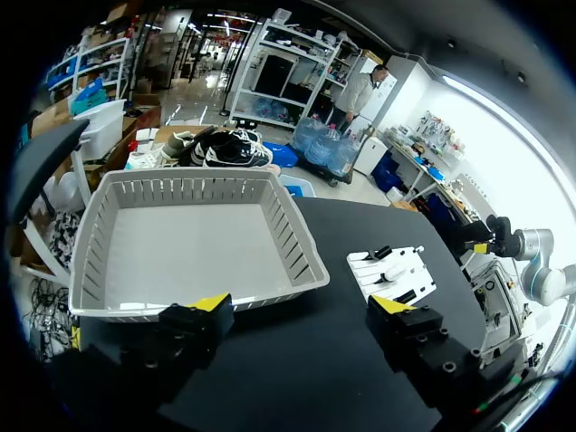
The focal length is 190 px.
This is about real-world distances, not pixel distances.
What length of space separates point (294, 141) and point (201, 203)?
198.3 cm

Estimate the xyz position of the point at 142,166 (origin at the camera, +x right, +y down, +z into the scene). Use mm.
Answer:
(-560, -197, 558)

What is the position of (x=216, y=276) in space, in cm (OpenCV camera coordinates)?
(-11.1, 9.1, 26.7)

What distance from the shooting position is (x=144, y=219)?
278 millimetres

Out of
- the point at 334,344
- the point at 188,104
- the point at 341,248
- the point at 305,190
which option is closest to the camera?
the point at 334,344

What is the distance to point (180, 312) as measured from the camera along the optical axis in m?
0.067

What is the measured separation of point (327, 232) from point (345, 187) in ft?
6.821

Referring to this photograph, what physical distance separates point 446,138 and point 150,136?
13.244ft

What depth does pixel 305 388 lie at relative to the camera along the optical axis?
0.585 feet

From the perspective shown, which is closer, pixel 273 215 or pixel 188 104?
pixel 273 215

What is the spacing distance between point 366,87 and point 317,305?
2417 mm

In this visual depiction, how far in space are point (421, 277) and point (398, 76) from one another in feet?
13.150

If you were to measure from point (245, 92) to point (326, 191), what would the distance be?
1973mm

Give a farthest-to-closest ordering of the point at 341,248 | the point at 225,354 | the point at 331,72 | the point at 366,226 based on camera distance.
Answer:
1. the point at 331,72
2. the point at 366,226
3. the point at 341,248
4. the point at 225,354

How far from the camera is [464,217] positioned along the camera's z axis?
1746mm

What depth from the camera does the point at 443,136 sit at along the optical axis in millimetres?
2370

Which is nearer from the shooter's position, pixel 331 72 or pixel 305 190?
pixel 305 190

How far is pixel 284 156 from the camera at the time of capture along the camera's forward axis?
1428mm

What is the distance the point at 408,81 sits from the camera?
7.922 ft

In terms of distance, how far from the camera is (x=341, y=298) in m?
0.310

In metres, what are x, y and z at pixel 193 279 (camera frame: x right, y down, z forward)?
(-0.143, 0.092, 0.249)

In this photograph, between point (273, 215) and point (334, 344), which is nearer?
point (334, 344)

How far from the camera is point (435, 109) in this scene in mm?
2451
